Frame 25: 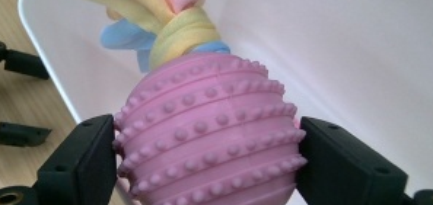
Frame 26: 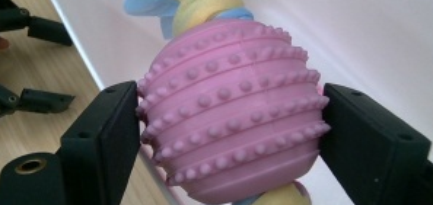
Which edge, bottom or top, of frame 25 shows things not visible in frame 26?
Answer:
top
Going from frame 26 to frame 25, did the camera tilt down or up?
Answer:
up
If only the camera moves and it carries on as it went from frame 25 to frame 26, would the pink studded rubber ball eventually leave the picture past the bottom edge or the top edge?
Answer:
the top edge
